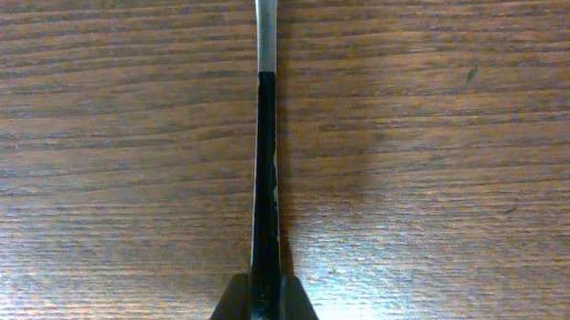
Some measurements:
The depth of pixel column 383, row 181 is 9 cm.
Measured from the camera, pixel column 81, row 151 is 9 cm away.
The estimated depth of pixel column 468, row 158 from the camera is 10 cm.
